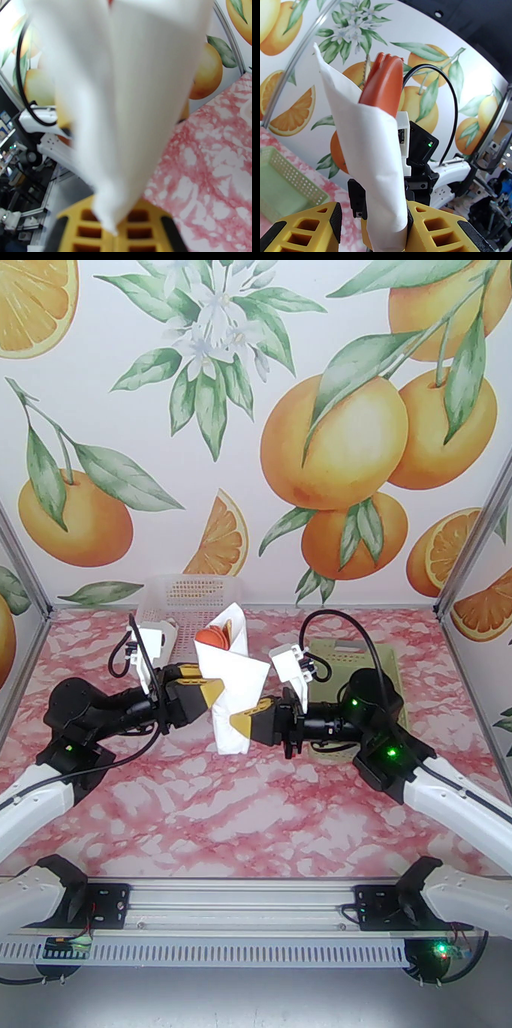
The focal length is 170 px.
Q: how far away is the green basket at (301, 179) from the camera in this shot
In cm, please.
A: The depth at the green basket at (301, 179) is 49.6 centimetres.
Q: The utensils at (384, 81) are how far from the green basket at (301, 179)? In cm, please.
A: The green basket at (301, 179) and the utensils at (384, 81) sit about 55.9 centimetres from each other.
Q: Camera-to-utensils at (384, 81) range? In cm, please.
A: Looking through the camera, the utensils at (384, 81) are about 6.3 centimetres away.
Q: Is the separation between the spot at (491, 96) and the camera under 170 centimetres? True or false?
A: True.
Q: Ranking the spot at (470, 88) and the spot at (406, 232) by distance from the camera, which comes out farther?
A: Depth comparison of the spot at (470, 88) and the spot at (406, 232): the farther is the spot at (470, 88).
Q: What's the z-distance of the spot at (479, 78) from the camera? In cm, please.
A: The depth at the spot at (479, 78) is 69.6 centimetres.
